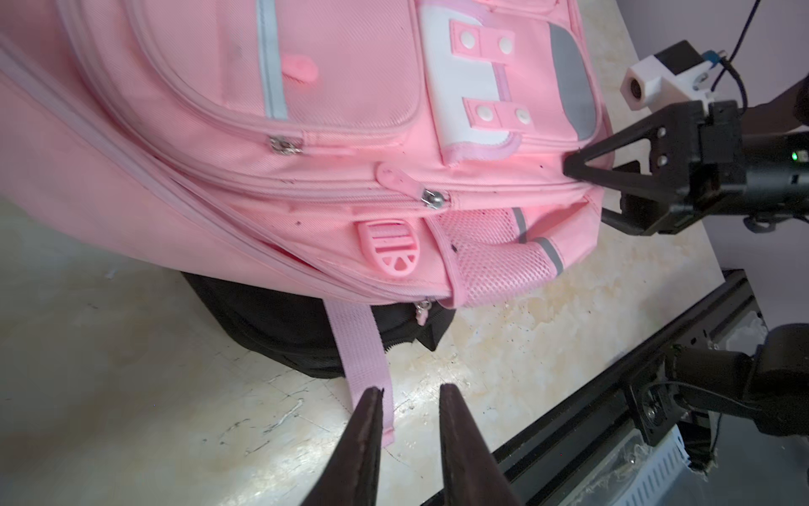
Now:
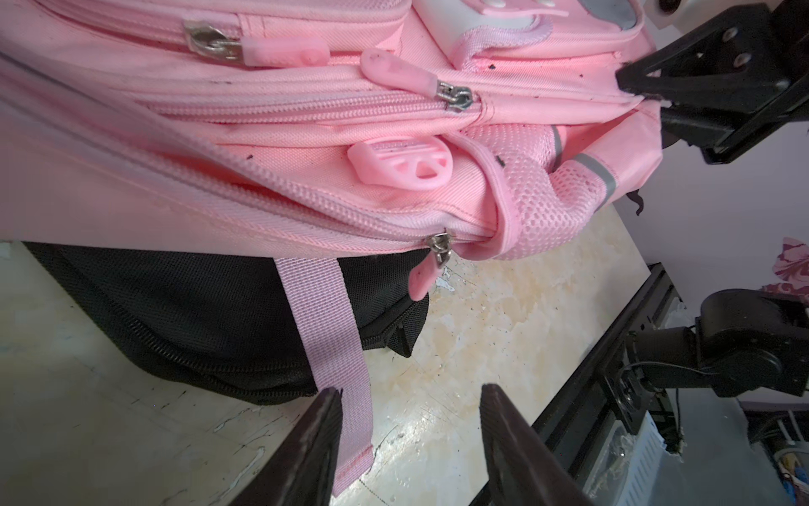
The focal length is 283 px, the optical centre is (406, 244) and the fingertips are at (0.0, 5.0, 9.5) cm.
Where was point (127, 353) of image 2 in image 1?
[221, 322]
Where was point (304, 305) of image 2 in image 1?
[341, 326]
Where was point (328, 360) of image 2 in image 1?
[356, 360]
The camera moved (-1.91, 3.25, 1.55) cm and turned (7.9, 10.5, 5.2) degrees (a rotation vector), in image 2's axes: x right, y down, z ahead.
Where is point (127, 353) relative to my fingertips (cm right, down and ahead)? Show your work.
Same point in image 1: (221, 322)
Lens distortion: small
With the camera's turn undone = (221, 322) rotated by (-7.9, -10.5, -5.2) degrees = (133, 406)
Parallax in y = 406 - 353 = 53 px
Pixels from centre = 406 - 244 = 162 px
Depth = (focal length * move down - pixels from centre * move ahead) / parallax = (283 * 3.25 - 162 * 1.55) / 53 = (919.75 - 251.1) / 53 = 668.65 / 53 = 12.6 cm
Right of the camera ~ -12.5 cm
Down from the camera ~ 4.6 cm
Offset = (right, down, depth) - fingertips = (-12.5, 4.6, 12.6) - (0.0, 5.0, 9.5) = (-12.5, -0.4, 3.1) cm
Is that point where the fingertips would close? no
